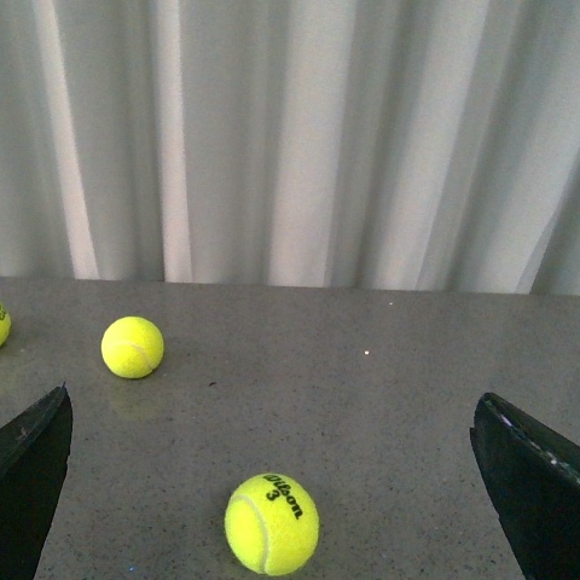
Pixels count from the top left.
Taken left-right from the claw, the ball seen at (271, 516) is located 2.3 cm right.
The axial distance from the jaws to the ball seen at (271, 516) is 13.0 cm.
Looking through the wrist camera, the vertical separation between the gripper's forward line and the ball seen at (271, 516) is 22.2 cm down.
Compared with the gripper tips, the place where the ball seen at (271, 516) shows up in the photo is lower.
